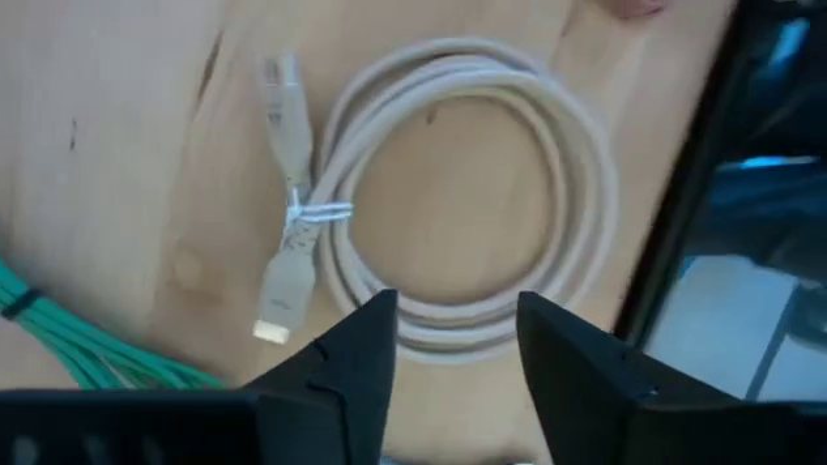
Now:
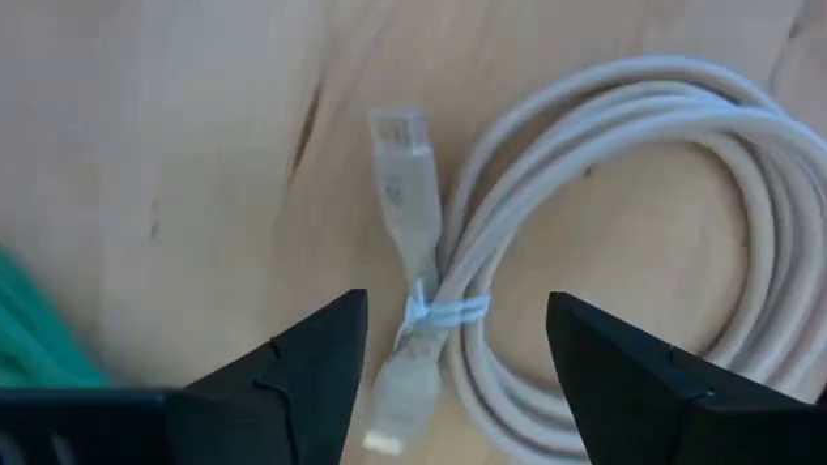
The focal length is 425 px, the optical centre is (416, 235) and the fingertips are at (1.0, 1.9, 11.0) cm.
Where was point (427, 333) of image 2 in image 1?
[301, 230]
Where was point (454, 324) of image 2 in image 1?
[323, 222]
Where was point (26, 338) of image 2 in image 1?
out of view
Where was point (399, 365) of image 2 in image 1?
[279, 257]
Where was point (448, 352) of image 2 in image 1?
[320, 247]
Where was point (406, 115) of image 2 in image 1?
[285, 57]
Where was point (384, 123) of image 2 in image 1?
[267, 63]
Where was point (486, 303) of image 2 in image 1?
[350, 209]
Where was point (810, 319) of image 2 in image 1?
[592, 241]
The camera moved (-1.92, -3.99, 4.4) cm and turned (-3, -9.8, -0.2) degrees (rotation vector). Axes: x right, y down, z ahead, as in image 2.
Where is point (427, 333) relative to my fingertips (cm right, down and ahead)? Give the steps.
In image 1: (301, 230)
Lens distortion: small
With the camera's turn undone = (301, 230) rotated by (3, 9.8, 0.2) degrees = (376, 208)
Shift in y = 208 - 333 = -125 px
Pixels from centre = 208 - 235 = -27 px
Depth = (focal length × move down - pixels from centre × move ahead) / shift = (425 × (-3.99) - (-27) × 4.4) / (-125) = (-1695.75 - (-118.8)) / (-125) = -1576.95 / (-125) = 12.6 cm
Right of the camera = (x - centre x) × depth / focal length = (427 - 416) × 12.6 / 425 = 0.3 cm
Down from the camera = (y - centre y) × depth / focal length = (333 - 235) × 12.6 / 425 = 2.9 cm
Offset = (right, down, depth) - fingertips = (0.3, 2.9, 12.6) - (1.0, 1.9, 11.0) = (-0.7, 1.0, 1.6) cm
Would closing now pinch that exact spot? maybe
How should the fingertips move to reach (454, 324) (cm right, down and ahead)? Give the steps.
In image 1: (323, 222)
Lens distortion: small
With the camera's turn undone = (323, 222) rotated by (3, 9.8, 0.2) degrees = (397, 200)
Shift in y = 200 - 324 = -124 px
Pixels from centre = 200 - 235 = -35 px
Depth = (focal length × move down - pixels from centre × move ahead) / shift = (425 × (-3.99) - (-35) × 4.4) / (-124) = (-1695.75 - (-154)) / (-124) = -1541.75 / (-124) = 12.4 cm
Right of the camera = (x - centre x) × depth / focal length = (454 - 416) × 12.4 / 425 = 1.1 cm
Down from the camera = (y - centre y) × depth / focal length = (324 - 235) × 12.4 / 425 = 2.6 cm
Offset = (right, down, depth) - fingertips = (1.1, 2.6, 12.4) - (1.0, 1.9, 11.0) = (0.1, 0.7, 1.4) cm
Would closing now pinch that exact spot? maybe
